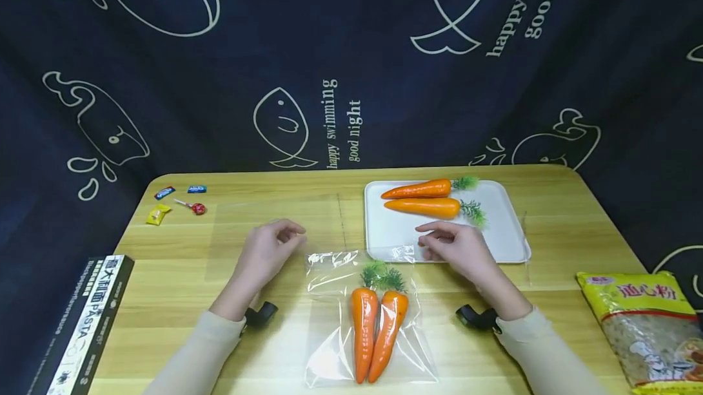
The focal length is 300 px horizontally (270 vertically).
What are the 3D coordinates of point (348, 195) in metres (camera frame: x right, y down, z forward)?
(-0.008, -0.004, 0.680)

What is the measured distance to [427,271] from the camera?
1.835ft

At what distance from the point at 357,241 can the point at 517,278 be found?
0.960 feet

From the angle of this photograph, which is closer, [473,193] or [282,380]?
[282,380]

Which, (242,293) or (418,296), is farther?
(418,296)

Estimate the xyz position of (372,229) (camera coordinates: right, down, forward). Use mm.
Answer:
(43, 73, 610)

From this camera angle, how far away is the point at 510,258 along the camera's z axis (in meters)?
0.570

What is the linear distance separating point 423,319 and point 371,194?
0.296 meters

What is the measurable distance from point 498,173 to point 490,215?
137mm

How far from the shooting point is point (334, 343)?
1.535 ft

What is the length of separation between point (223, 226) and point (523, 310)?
0.554m

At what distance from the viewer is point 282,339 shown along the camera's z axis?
0.477 m

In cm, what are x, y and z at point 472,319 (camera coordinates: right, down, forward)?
(18.8, 21.1, 47.7)

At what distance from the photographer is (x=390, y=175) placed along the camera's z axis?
2.375ft

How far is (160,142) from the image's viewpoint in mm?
647

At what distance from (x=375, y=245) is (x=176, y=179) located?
505mm

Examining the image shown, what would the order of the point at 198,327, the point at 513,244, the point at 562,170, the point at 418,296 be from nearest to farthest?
the point at 198,327 < the point at 418,296 < the point at 513,244 < the point at 562,170

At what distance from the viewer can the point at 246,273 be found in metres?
0.419

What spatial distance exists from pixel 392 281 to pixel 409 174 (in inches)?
11.98

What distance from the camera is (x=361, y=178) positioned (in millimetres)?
713

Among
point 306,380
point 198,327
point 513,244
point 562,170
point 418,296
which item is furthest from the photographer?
point 562,170

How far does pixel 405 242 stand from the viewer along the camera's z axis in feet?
1.872

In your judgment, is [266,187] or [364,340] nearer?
[364,340]
